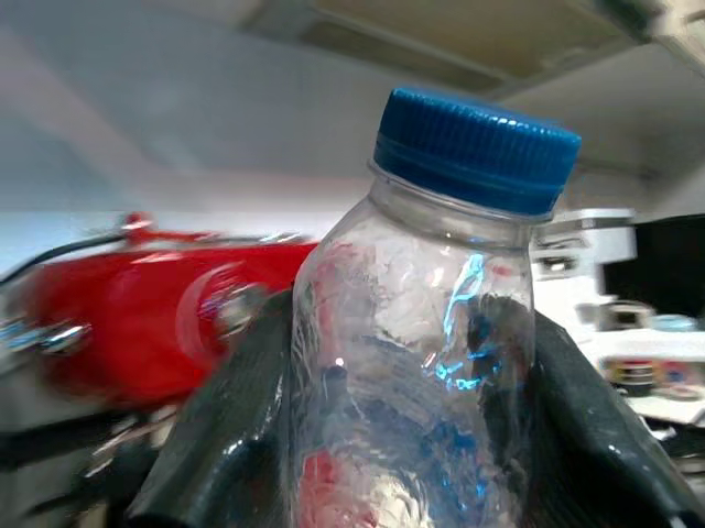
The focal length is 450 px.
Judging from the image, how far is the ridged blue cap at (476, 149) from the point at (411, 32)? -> 63.7cm
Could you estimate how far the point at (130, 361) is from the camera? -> 26.9cm
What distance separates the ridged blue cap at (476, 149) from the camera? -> 6.0cm
